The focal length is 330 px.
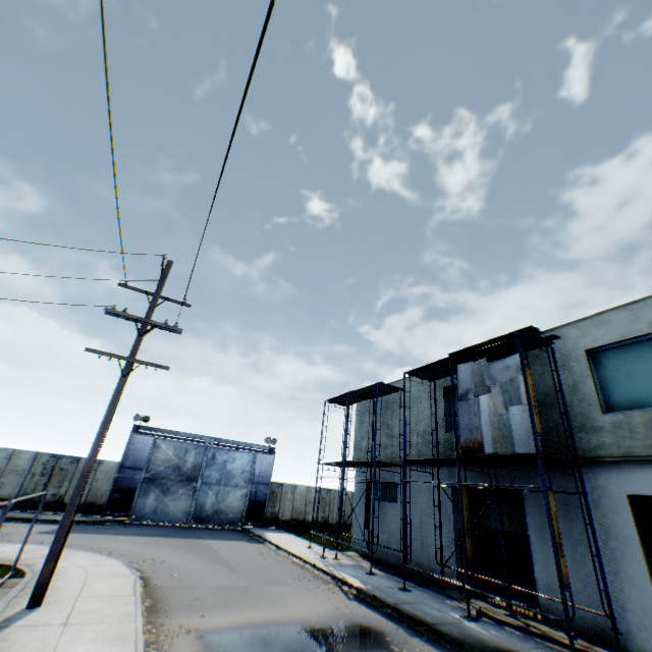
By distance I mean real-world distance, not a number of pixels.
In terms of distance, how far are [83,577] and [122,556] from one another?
424cm

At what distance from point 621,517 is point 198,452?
2569 centimetres

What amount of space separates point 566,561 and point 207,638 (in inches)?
444

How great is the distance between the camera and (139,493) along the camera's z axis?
77.4 feet

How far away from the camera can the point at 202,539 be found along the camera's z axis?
19.3 m

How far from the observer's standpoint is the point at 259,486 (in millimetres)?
27469

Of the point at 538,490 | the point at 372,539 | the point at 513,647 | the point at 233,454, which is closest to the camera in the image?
the point at 513,647

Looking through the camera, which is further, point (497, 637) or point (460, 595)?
point (460, 595)

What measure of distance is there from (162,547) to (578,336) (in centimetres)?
2081

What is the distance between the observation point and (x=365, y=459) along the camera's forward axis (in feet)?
71.7

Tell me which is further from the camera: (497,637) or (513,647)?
(497,637)

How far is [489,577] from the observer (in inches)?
512

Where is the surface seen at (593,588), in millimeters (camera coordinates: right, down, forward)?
(8274, 8116, 10086)

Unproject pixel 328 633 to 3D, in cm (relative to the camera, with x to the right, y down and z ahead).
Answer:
(7, 799, 848)

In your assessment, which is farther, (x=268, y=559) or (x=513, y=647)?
(x=268, y=559)

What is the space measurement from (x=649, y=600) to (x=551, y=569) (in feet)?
8.49

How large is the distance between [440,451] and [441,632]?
828 centimetres

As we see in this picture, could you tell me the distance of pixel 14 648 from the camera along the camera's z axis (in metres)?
5.80

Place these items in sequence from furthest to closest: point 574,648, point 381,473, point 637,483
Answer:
1. point 381,473
2. point 637,483
3. point 574,648

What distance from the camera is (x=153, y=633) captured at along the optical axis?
7355 millimetres

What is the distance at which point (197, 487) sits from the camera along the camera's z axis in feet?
83.4

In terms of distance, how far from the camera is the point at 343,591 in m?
12.3

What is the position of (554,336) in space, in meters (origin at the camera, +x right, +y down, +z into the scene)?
(8.32, 0.39, 11.86)
